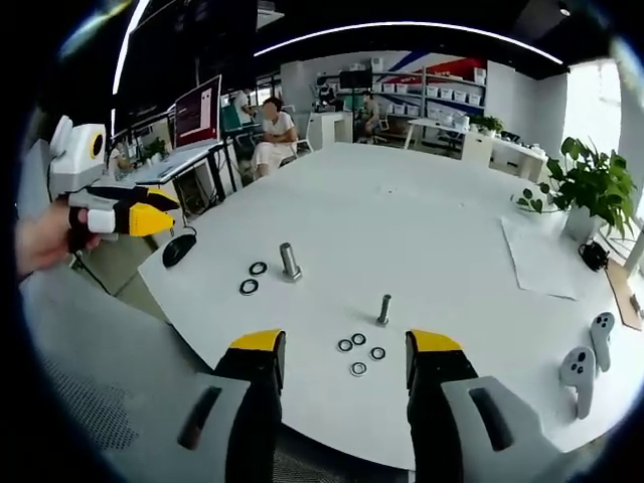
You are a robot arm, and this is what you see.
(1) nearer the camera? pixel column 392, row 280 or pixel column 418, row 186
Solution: Pixel column 392, row 280 is in front.
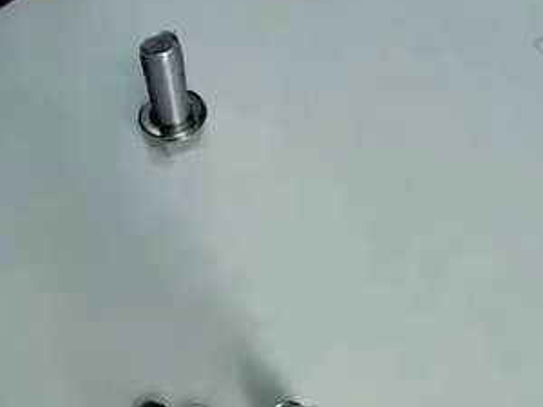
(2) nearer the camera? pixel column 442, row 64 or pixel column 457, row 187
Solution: Pixel column 457, row 187 is in front.
